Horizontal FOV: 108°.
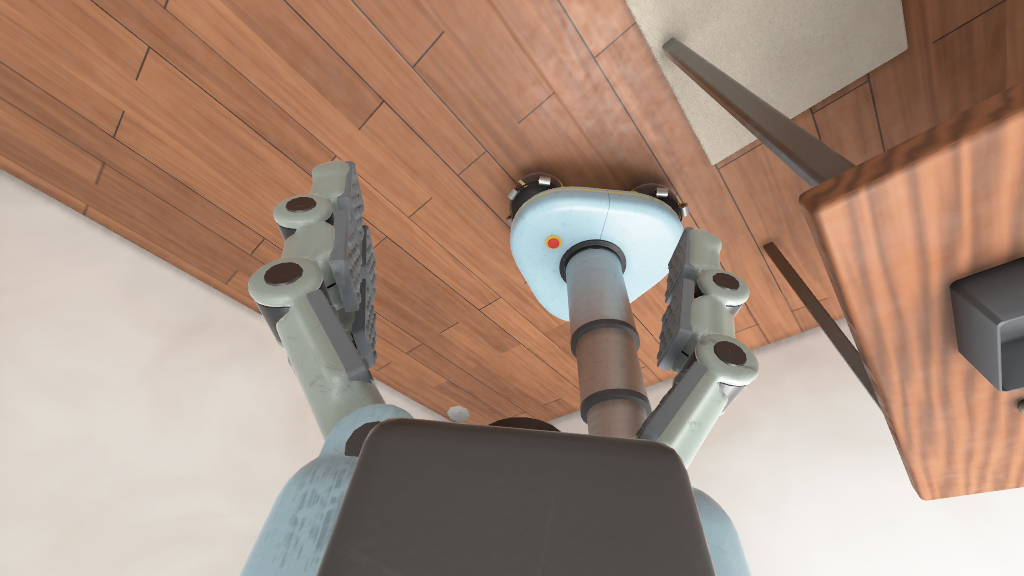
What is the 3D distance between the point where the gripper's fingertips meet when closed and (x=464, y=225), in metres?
1.246

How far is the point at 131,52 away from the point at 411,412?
1840 mm

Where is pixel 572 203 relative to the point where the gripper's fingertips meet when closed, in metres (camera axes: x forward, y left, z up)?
(0.844, -0.156, 0.202)

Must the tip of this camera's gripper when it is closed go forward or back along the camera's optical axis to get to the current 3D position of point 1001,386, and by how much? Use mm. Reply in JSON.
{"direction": "forward", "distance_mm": 273}

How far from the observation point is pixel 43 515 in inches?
41.54

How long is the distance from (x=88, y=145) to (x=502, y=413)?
2.088 metres

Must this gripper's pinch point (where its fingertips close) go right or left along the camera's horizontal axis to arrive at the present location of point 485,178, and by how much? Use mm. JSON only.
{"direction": "left", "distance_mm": 91}

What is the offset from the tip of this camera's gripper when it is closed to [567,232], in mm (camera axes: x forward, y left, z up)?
(903, -152, 134)

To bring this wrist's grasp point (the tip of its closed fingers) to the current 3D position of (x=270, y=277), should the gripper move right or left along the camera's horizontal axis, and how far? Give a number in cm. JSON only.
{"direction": "left", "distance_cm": 5.7}

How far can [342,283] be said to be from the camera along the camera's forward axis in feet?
0.310

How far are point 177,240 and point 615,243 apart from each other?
1.680m

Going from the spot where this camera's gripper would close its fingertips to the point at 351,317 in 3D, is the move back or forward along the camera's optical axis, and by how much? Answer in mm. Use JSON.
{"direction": "back", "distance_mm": 33}

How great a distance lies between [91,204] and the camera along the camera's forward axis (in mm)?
1392

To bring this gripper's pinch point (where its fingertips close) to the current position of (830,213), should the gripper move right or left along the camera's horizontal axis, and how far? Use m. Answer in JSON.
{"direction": "right", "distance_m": 0.296}

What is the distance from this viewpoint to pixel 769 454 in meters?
1.453

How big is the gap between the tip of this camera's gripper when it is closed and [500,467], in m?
0.117

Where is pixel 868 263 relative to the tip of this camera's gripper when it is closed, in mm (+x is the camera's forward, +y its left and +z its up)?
(244, -366, 4)

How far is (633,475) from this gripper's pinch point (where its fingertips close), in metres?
0.117

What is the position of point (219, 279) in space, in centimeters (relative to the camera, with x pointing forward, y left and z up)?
(162.1, 126.9, 3.7)

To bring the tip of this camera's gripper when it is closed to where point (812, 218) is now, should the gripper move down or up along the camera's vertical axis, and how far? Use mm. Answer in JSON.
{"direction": "up", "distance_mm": 46}
